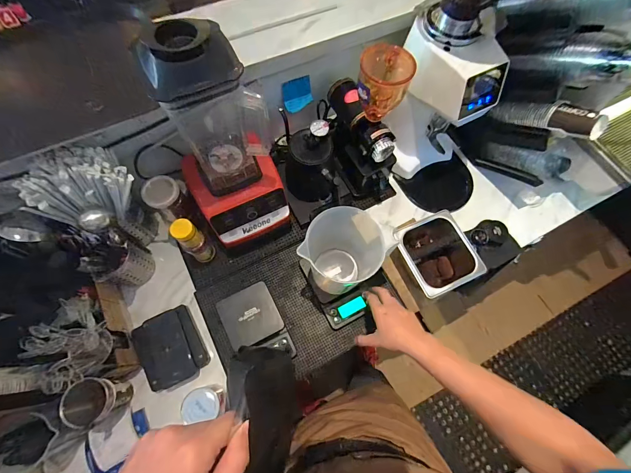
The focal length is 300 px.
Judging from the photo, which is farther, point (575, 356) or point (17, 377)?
point (575, 356)

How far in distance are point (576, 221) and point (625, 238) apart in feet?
0.828

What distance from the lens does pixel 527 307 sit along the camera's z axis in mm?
1475

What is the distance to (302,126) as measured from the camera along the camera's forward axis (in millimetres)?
778

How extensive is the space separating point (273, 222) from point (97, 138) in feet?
1.238

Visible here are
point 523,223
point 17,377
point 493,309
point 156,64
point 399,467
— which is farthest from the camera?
point 493,309

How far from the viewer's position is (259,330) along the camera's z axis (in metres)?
0.682

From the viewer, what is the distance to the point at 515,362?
1376mm

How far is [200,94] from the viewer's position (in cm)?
43.6

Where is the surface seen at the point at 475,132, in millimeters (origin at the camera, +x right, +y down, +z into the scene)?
(446, -289, 821)

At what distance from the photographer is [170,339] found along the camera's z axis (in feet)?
2.200

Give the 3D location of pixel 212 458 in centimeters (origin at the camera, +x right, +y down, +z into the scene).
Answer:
(-8.0, 17.4, 23.0)

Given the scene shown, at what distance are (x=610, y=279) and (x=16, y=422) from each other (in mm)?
2246

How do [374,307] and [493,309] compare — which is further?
[493,309]

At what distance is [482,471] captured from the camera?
119.0cm

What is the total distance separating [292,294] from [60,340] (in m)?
0.450

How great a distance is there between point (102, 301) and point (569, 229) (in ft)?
6.770

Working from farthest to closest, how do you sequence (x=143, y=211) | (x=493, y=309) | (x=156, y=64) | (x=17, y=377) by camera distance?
1. (x=493, y=309)
2. (x=143, y=211)
3. (x=17, y=377)
4. (x=156, y=64)

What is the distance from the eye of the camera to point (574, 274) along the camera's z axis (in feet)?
4.998

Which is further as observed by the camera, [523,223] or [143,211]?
[523,223]

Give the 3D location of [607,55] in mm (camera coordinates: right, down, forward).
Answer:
(528, -327, 532)

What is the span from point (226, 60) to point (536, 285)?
1754mm

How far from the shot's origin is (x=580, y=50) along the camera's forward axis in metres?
0.568
